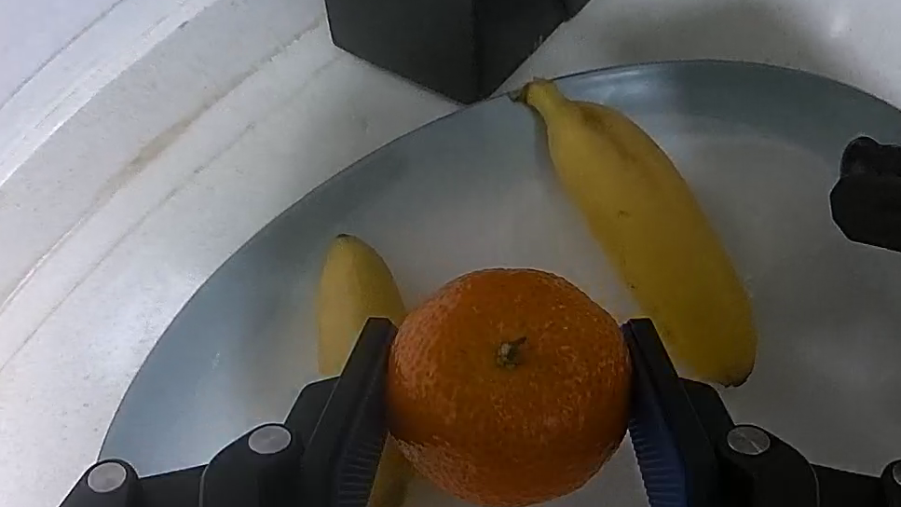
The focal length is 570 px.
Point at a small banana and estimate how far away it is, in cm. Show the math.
Location: (625, 186)
Opposite edges: (605, 252), (693, 195)
Apparent size = √((693 - 605)² + (252 - 195)²) = 105 px
True size ≈ 2.9 cm
Depth = focal length · true size / apparent size = 570 · 2.9 / 105 = 15.7 cm
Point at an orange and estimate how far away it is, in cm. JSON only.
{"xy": [506, 389], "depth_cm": 8.5}
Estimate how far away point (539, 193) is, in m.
0.181
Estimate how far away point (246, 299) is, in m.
0.155
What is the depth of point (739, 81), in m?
0.187
